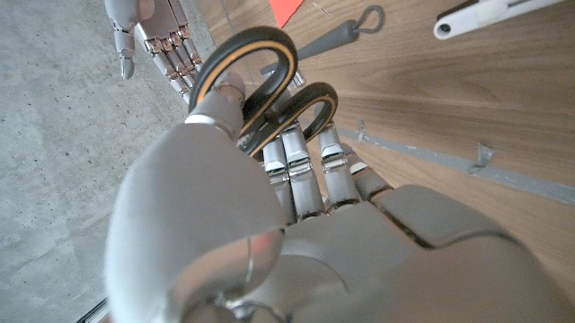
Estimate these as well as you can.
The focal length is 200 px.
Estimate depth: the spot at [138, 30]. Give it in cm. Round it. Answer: About 33 centimetres
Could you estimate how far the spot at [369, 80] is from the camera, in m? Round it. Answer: About 0.30 metres
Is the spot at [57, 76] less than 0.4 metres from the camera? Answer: Nope
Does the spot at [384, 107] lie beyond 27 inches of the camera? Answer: Nope
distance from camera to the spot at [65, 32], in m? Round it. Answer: About 0.57 metres
